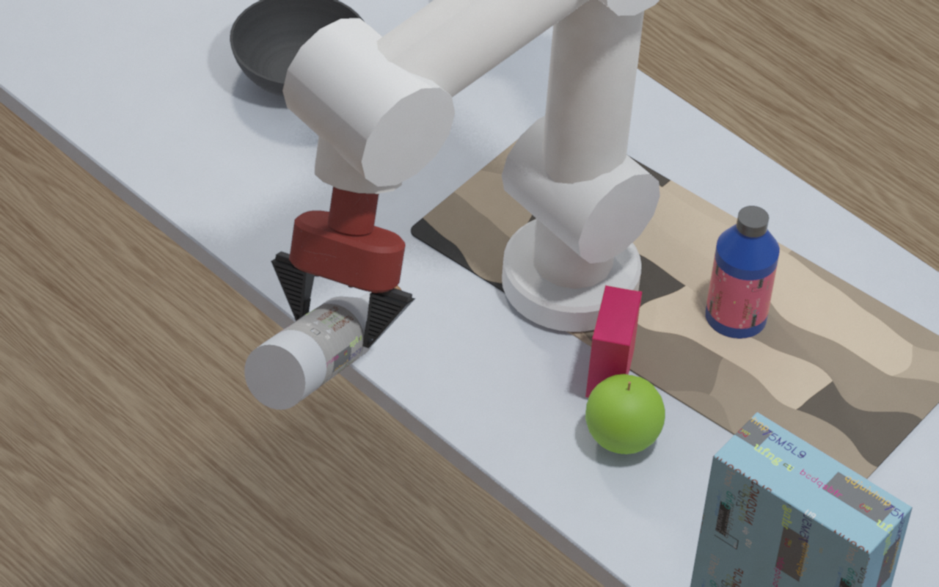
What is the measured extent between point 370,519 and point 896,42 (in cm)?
125.8

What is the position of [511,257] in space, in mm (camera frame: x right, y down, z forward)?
(41, -35, 2633)

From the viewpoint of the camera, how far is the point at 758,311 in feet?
8.526

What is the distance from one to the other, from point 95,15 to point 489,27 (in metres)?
0.738

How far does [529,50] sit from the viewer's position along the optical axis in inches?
114.27

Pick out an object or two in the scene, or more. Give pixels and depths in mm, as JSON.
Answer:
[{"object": "bottle", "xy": [308, 352], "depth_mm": 2339}]

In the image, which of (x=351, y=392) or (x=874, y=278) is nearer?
(x=874, y=278)

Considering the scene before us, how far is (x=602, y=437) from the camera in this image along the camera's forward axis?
2485mm

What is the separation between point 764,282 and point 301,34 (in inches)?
24.38

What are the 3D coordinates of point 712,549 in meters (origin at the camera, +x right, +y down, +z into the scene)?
(0.209, 0.221, 2.311)

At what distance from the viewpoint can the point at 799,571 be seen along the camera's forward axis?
2247mm

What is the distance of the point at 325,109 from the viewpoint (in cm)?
231.3

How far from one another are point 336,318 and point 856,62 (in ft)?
6.314

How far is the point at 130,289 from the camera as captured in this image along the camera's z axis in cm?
374.5

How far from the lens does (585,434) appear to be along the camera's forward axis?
8.307ft

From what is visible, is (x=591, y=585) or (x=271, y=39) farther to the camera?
(x=591, y=585)

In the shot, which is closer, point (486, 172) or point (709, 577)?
point (709, 577)

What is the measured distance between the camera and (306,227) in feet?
7.827
